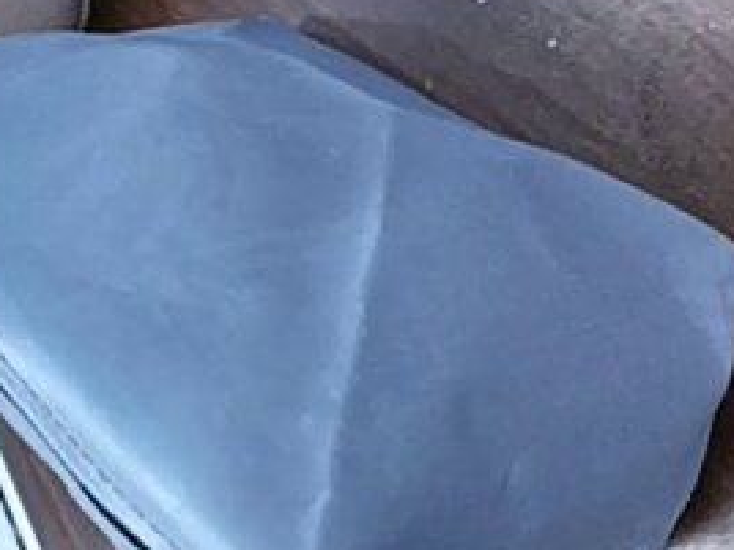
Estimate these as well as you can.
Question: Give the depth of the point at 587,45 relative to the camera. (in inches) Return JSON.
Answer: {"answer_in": 7.3}

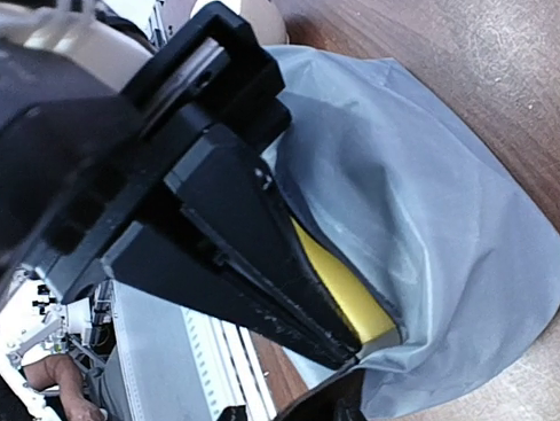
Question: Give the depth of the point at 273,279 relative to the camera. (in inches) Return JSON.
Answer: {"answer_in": 4.0}

